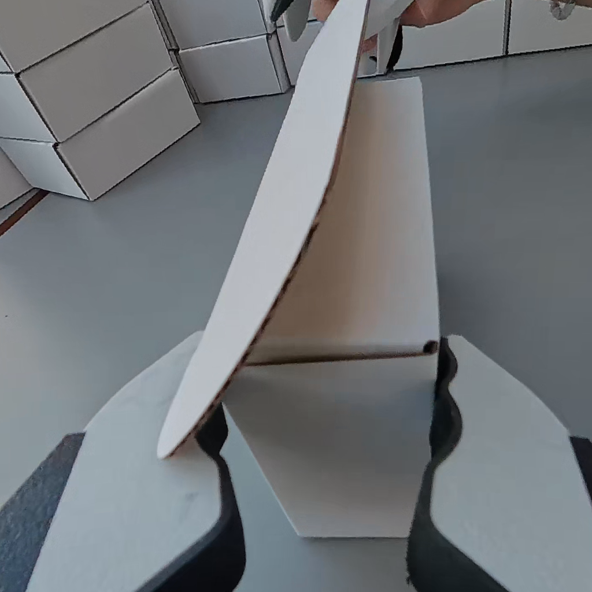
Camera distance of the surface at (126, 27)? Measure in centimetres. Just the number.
46.9
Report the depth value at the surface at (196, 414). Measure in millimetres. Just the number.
83
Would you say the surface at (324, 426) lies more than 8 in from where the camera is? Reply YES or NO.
NO
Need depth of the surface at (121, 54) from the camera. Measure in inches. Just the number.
18.5
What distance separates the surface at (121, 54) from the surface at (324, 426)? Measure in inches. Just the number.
17.8
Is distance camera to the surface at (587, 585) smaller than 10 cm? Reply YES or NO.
YES
